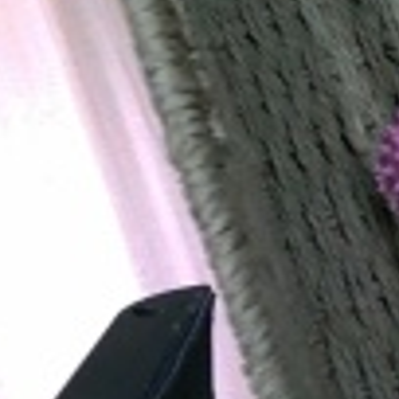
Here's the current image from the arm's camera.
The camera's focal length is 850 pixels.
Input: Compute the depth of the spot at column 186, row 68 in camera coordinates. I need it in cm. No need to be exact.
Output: Roughly 15 centimetres
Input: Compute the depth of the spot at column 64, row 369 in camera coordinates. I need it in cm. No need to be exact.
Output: Roughly 27 centimetres
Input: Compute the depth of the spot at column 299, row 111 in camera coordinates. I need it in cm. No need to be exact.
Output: Roughly 27 centimetres
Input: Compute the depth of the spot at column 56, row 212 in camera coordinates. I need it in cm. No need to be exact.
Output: Roughly 29 centimetres
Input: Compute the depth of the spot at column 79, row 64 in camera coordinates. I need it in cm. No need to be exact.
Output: Roughly 30 centimetres
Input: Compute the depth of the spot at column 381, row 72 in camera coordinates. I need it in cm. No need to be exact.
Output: Roughly 27 centimetres
